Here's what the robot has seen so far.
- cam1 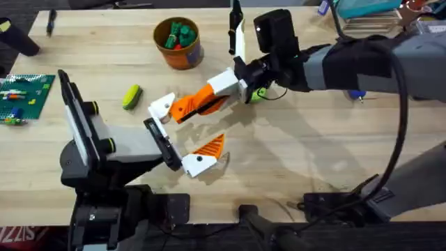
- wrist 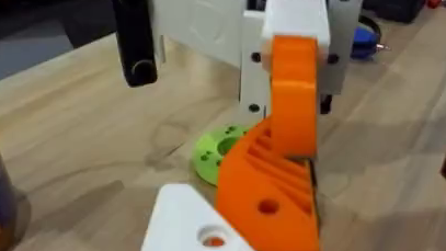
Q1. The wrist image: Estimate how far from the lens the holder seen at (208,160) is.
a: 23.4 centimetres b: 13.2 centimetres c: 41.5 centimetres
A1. c: 41.5 centimetres

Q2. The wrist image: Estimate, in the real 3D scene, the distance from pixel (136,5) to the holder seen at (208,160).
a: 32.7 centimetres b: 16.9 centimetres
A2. b: 16.9 centimetres

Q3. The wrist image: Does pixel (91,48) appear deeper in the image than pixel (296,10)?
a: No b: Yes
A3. b: Yes

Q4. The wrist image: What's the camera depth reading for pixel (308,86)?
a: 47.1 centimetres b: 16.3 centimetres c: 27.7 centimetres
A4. b: 16.3 centimetres

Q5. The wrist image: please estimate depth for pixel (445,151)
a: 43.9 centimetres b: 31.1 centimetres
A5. a: 43.9 centimetres

